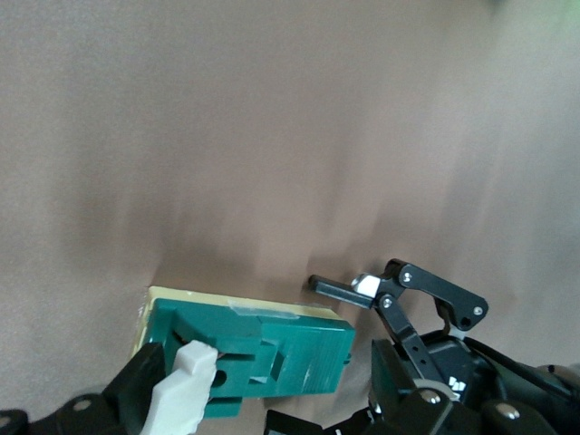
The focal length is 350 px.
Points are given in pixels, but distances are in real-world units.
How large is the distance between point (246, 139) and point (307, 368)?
0.436 ft

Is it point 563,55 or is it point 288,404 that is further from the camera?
point 563,55

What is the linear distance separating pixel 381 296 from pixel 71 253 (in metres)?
0.160

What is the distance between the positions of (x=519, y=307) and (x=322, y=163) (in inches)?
11.04

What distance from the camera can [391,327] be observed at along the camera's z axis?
19.6cm

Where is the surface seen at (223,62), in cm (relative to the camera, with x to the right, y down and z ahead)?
(-3.5, -7.9, 17.6)

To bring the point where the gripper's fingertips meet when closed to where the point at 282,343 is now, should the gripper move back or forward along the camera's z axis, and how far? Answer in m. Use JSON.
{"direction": "forward", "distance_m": 0.023}

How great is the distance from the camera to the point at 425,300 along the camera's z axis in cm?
28.3

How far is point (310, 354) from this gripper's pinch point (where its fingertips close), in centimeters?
4.4

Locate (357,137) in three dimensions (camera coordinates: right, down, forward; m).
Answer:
(0.041, -0.052, 0.222)

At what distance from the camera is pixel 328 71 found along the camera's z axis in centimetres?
20.3

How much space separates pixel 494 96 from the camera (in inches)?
10.71

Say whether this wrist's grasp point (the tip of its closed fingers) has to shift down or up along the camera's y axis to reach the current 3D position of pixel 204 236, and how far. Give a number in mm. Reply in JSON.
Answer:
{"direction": "up", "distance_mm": 50}

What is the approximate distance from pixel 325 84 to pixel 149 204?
0.119m

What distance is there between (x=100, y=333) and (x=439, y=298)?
18.4 centimetres

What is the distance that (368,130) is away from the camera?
0.225 meters

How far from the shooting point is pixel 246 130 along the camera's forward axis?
18.9cm

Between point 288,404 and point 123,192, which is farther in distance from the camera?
point 288,404

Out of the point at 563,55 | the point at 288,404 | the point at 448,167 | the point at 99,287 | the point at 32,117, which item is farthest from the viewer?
the point at 563,55

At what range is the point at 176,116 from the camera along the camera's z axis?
0.561 ft

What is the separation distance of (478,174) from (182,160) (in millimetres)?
231

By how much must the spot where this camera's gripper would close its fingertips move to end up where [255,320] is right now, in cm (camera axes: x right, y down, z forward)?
(-0.8, -0.8, 1.7)

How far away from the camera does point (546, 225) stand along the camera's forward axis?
34.3 centimetres

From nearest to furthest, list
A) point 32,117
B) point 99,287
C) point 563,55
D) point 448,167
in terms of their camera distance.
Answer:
point 32,117, point 99,287, point 448,167, point 563,55

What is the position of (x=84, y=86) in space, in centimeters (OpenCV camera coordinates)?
(-9.1, -5.8, 15.2)

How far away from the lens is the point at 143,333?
17.2cm

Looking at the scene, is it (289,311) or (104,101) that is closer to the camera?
(104,101)
